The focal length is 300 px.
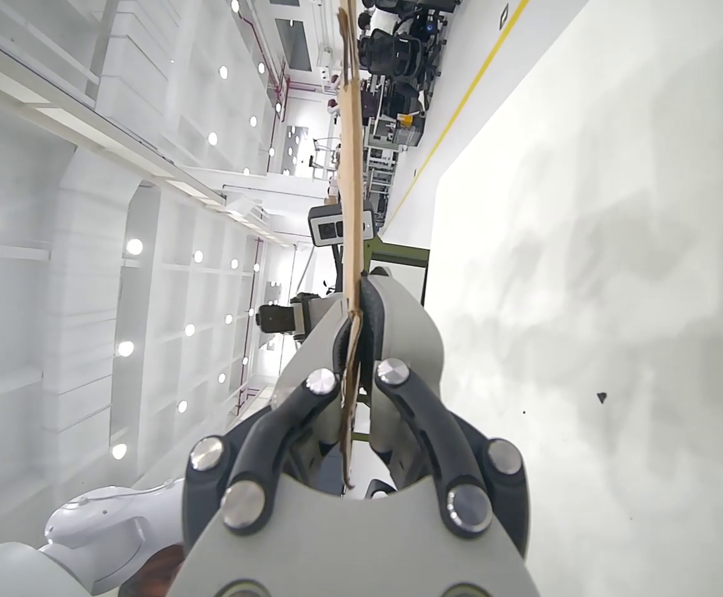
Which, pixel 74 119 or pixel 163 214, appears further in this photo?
pixel 163 214

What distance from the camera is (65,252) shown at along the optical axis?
137.81 inches

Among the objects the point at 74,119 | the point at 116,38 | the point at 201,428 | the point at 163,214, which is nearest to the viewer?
the point at 74,119

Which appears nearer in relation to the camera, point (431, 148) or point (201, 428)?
point (431, 148)

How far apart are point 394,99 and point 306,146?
3.494 metres

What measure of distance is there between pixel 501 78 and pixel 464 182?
1.307 m

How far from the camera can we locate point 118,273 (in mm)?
4157

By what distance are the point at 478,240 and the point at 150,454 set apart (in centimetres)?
594.4

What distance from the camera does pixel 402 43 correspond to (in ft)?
7.904

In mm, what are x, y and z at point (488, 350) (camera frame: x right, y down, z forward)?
(155, 63, 355)

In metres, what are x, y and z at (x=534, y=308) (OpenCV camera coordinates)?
(0.167, 0.010, 0.276)

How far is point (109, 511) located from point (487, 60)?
86.97 inches

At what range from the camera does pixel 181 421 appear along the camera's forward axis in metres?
5.241

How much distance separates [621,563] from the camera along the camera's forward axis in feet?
0.508

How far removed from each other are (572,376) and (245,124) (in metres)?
6.974

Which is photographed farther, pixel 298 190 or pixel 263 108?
pixel 263 108

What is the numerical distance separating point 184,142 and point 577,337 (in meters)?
5.680

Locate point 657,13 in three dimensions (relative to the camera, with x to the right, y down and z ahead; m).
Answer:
(0.191, -0.184, 0.154)

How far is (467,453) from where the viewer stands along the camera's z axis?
0.215 ft

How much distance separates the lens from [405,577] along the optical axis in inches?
1.87

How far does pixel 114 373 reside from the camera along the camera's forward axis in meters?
4.184

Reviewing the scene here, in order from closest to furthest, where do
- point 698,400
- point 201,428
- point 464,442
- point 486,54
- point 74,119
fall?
point 464,442
point 698,400
point 486,54
point 74,119
point 201,428

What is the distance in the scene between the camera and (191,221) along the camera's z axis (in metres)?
5.063
